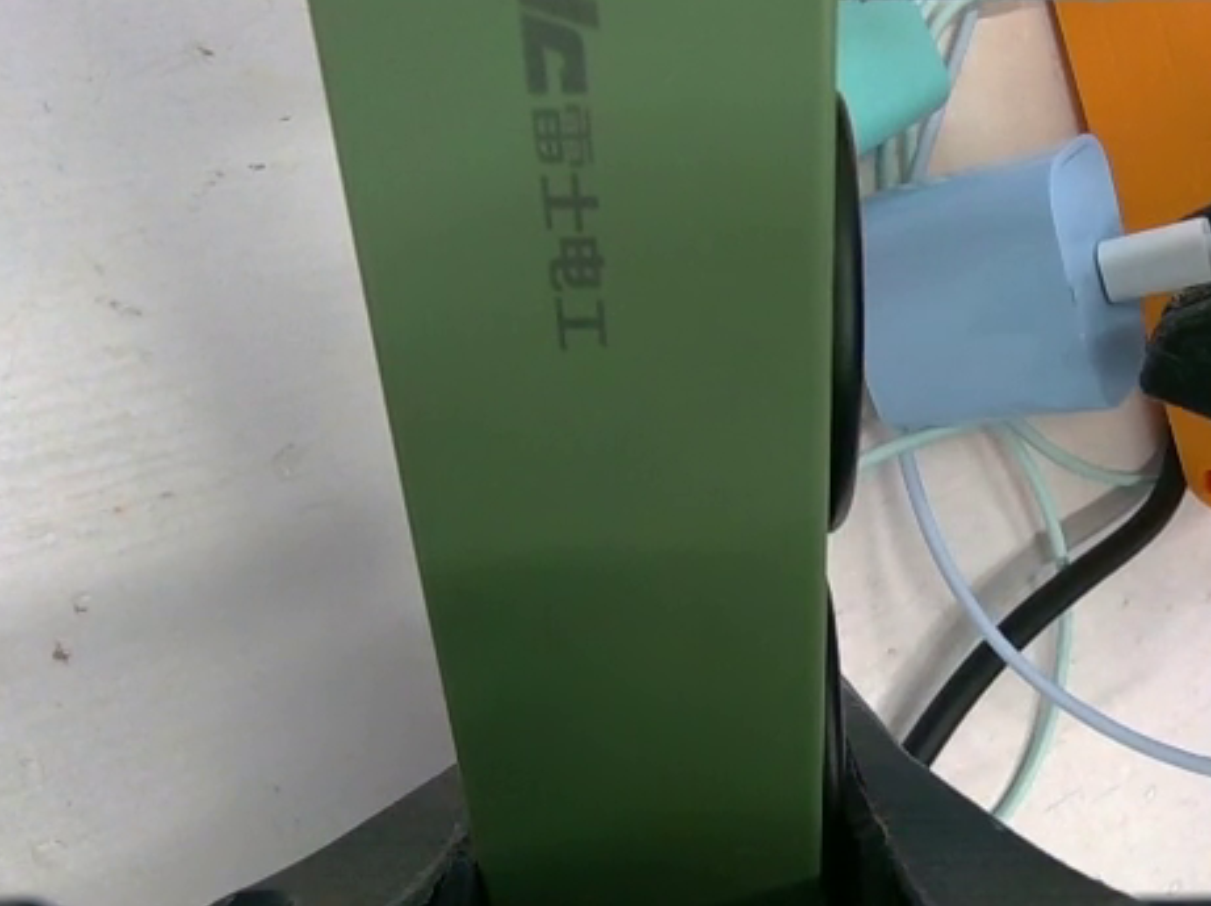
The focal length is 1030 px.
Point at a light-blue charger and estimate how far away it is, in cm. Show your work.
Pixel: (989, 316)
Opposite edges: (969, 173), (1017, 415)
Size in the image = sqrt((1017 - 969)^2 + (415 - 173)^2) = 247 px
Physical size ≈ 4.3 cm
Distance from the camera = focal length * physical size / size in the image = 1030 * 4.3 / 247 = 17.9 cm
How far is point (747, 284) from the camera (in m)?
0.063
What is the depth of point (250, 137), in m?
0.154
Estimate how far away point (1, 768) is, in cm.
13.6
